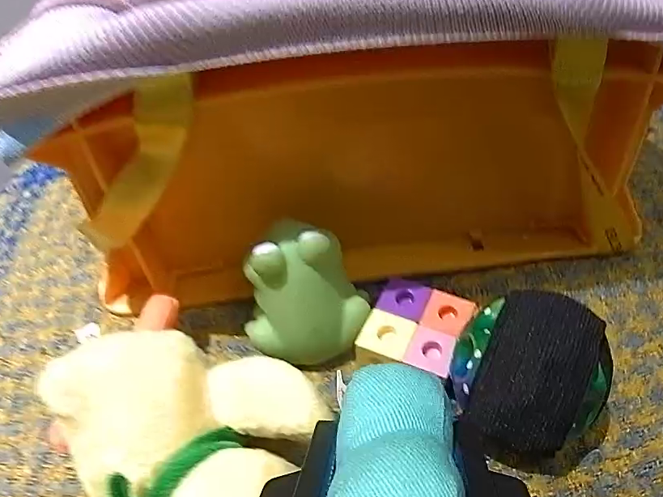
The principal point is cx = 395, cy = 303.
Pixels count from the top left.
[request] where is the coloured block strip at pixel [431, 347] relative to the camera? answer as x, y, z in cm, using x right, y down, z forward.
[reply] (1.9, 1.6, 20.3)
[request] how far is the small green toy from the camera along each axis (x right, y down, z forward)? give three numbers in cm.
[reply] (-3.0, 0.2, 19.6)
